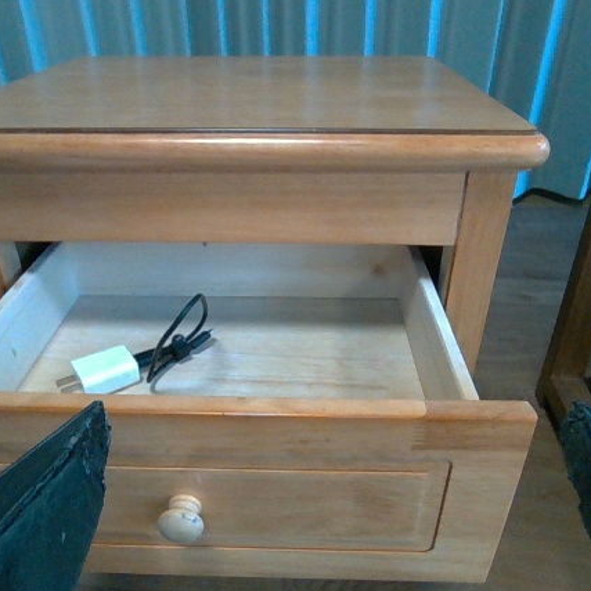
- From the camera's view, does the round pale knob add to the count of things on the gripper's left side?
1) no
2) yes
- 2
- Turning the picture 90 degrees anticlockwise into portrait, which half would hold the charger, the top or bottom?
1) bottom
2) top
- 1
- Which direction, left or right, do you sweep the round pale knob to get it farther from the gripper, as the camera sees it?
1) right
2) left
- 2
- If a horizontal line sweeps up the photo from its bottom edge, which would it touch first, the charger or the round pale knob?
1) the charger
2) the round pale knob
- 2
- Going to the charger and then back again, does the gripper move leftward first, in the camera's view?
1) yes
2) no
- 1
